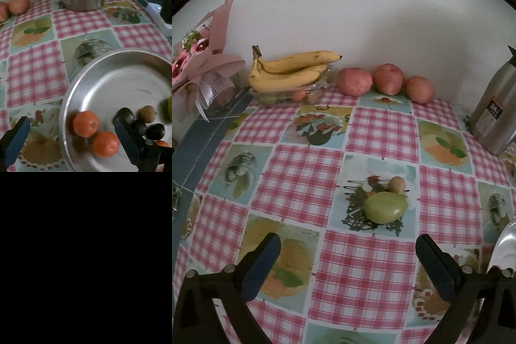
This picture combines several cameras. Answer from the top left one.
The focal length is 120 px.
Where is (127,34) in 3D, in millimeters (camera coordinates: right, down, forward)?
(94, -111, 228)

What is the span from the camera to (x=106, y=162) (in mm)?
145

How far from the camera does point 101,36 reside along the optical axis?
0.742ft

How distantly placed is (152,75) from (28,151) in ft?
0.811

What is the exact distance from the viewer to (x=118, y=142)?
13.6 cm

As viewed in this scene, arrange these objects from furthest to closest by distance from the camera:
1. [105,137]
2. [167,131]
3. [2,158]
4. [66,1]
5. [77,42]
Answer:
[66,1]
[77,42]
[167,131]
[105,137]
[2,158]

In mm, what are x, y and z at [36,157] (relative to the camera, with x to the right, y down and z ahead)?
(-75, 115, 150)

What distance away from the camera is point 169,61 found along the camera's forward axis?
0.165 meters

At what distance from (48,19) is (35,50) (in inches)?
4.05

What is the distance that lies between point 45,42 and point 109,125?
20.2 cm

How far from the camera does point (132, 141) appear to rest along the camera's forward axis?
3.01 inches

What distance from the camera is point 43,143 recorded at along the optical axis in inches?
6.25

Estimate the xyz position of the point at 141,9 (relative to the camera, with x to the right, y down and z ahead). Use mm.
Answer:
(171, -222, 266)

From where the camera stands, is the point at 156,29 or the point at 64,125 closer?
the point at 64,125

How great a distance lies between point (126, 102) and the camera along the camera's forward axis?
0.178m

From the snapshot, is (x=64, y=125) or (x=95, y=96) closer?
(x=64, y=125)

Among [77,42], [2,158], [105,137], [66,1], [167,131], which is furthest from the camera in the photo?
[66,1]

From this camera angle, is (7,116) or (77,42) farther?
(77,42)

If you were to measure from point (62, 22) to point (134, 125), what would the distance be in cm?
26.0

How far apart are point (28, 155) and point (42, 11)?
36.6 cm

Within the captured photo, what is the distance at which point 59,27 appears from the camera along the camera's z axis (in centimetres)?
24.3

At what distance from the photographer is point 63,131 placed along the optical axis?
13.7cm

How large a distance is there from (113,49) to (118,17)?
4.38 inches
